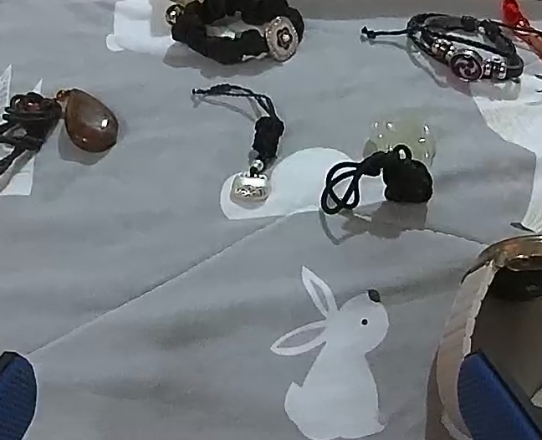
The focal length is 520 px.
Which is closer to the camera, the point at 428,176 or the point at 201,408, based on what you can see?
the point at 201,408

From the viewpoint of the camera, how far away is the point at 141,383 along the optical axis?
168 mm

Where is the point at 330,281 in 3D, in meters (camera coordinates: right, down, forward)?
(0.023, 0.023, 0.193)

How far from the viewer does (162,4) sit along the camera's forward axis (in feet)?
0.993

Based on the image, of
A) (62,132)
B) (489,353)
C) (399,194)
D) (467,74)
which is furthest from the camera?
(467,74)

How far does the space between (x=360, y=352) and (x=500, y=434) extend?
3.47 inches

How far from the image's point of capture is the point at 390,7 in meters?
0.305

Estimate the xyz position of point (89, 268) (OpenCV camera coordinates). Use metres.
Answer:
(-0.071, 0.019, 0.193)

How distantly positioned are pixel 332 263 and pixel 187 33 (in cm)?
15.1

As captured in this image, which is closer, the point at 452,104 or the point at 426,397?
the point at 426,397

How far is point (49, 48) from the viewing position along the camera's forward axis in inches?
10.93

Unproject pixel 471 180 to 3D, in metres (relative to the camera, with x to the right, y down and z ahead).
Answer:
(0.092, -0.018, 0.224)

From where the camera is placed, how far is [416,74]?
26.6 centimetres

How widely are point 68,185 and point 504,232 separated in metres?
0.193

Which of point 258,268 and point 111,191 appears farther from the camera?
point 111,191

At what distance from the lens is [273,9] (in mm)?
277

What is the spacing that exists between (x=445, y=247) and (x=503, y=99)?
110 mm

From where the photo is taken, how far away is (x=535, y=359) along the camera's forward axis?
6.86 inches

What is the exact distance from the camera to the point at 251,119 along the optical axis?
24.3 cm

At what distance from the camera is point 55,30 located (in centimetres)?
28.8

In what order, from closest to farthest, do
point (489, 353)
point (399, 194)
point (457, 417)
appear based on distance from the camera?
1. point (457, 417)
2. point (489, 353)
3. point (399, 194)

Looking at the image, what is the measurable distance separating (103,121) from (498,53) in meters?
0.216
